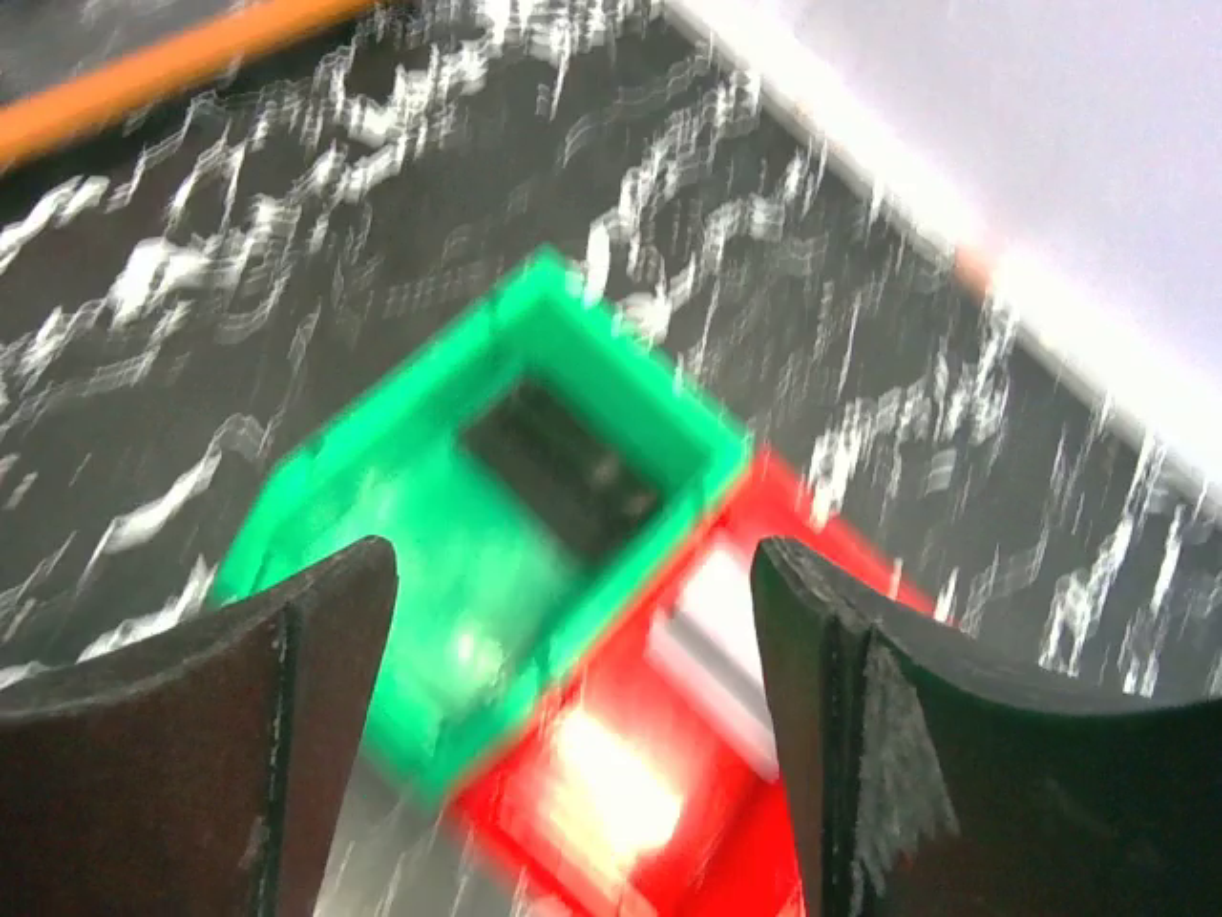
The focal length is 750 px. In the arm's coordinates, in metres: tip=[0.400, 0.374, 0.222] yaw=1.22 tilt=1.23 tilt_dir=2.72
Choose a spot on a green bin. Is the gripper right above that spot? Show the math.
Green bin: pixel (384, 518)
Spot straight below the gripper: (505, 650)
Offset right in the picture: about -0.055 m
Offset up in the picture: about 0.055 m
Picture right, in the arm's axes = (cos(yaw), sin(yaw)) = (cos(1.22), sin(1.22)) = (0.344, 0.939)
Picture up, in the arm's axes = (-sin(yaw), cos(yaw)) = (-0.939, 0.344)
Move = offset right * picture right + offset up * picture up = -0.055 * (0.344, 0.939) + 0.055 * (-0.939, 0.344) = (-0.071, -0.033) m
Target = tip + move = (0.400, 0.374) + (-0.071, -0.033) = (0.329, 0.341) m
Length of the move = sqrt((-0.071)^2 + (-0.033)^2) = 0.078 m
Lined up (within 0.02 m)? 0.078 >= 0.02, so no
